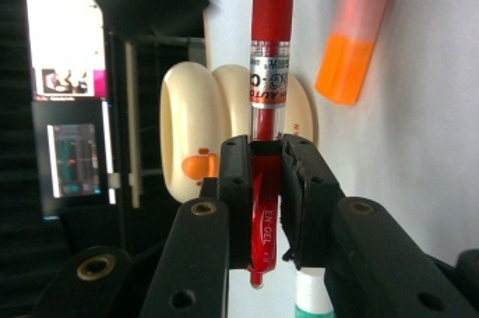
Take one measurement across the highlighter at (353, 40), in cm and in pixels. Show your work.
True size ≈ 2.3 cm
Edges: (331, 33), (373, 46)
Size in pixels = √((373 - 331)² + (46 - 33)²) = 44 px
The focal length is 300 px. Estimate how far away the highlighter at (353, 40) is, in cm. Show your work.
Distance = focal length · true size / size in pixels = 300 · 2.3 / 44 = 15.7 cm
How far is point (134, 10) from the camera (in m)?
0.071
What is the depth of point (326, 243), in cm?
7.7
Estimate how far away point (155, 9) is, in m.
0.070
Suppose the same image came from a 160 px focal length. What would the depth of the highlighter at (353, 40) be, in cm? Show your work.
Distance = focal length · true size / size in pixels = 160 · 2.3 / 44 = 8.4 cm
